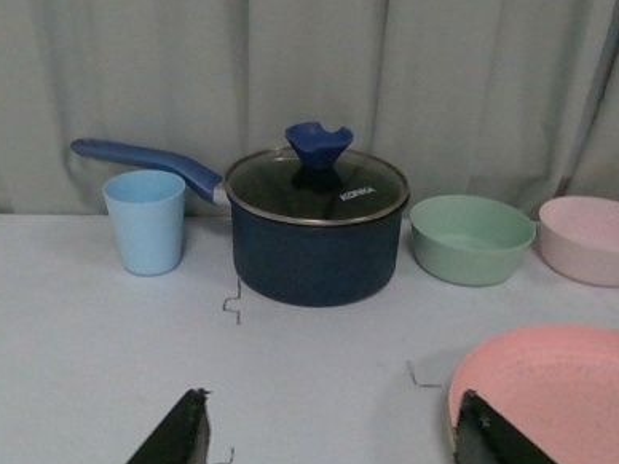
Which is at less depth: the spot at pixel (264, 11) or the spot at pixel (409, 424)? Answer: the spot at pixel (409, 424)
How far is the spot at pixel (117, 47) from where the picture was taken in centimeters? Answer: 59.0 centimetres
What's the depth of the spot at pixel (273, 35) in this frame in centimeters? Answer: 59.8 centimetres
